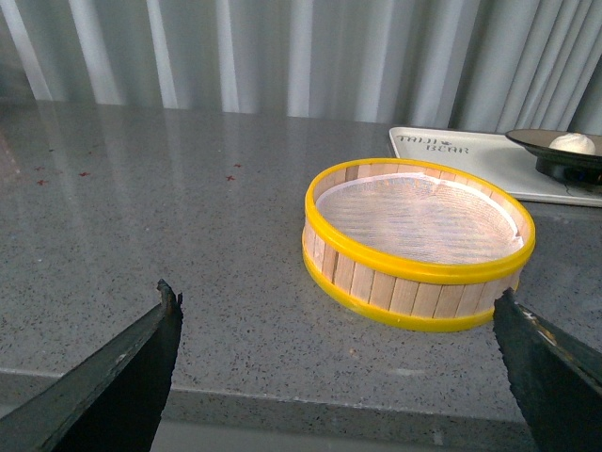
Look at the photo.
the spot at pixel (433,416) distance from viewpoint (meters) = 0.25
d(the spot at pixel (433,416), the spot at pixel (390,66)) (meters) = 0.68
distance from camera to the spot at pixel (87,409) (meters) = 0.06
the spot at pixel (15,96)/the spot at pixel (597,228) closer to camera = spot at pixel (597,228)
